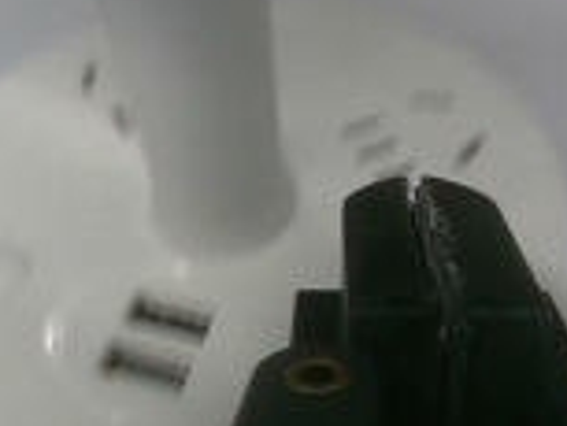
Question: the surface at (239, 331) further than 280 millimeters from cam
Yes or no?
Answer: no

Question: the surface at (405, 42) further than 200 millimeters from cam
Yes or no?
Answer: no

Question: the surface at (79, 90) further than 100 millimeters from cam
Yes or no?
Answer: yes

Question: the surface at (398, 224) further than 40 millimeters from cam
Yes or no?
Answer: yes

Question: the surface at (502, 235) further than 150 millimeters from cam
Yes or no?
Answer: no

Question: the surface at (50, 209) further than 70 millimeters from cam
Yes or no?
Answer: yes

